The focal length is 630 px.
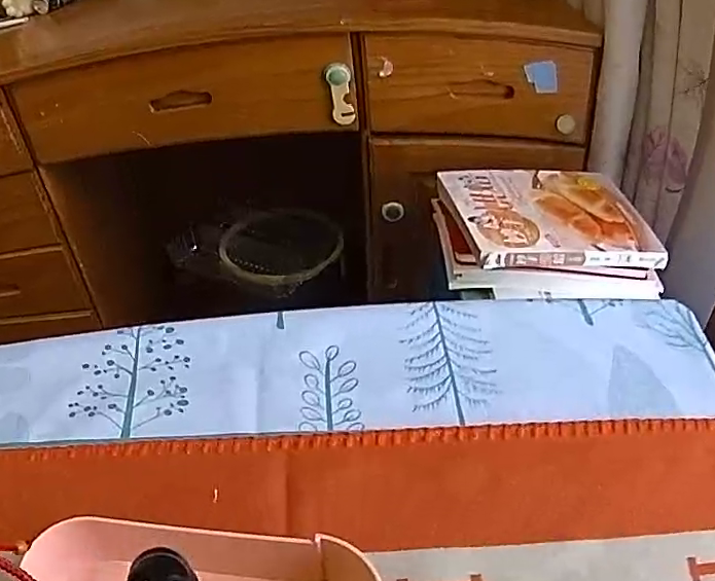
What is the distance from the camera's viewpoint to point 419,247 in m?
1.020

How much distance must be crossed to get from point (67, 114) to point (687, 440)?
0.861 meters

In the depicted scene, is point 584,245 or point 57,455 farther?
point 584,245

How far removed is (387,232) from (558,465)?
0.686 metres

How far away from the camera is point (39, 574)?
258 millimetres

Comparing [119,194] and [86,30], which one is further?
[119,194]

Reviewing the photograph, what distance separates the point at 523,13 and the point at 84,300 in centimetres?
88.6

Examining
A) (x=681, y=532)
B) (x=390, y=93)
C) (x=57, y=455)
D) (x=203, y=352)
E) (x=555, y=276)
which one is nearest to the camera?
(x=681, y=532)

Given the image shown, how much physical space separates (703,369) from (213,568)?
36.5 centimetres

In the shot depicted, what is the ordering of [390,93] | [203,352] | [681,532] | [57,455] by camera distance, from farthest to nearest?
[390,93] > [203,352] > [57,455] > [681,532]

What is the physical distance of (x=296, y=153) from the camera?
3.977ft

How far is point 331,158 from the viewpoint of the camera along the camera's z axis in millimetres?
1130

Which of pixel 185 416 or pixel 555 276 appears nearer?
pixel 185 416

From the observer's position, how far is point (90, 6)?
1.020 meters

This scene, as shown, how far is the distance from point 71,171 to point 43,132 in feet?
0.437

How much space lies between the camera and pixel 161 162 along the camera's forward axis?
3.959 feet

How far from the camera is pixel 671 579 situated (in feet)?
0.968

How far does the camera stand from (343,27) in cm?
79.0

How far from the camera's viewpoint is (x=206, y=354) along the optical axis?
1.373 feet

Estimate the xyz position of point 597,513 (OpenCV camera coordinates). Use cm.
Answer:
(14.2, 11.4, 32.6)

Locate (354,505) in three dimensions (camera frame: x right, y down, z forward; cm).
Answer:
(0.0, 11.5, 32.8)

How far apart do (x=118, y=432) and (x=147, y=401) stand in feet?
0.094

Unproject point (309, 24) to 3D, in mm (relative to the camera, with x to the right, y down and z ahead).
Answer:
(-41, -358, 789)
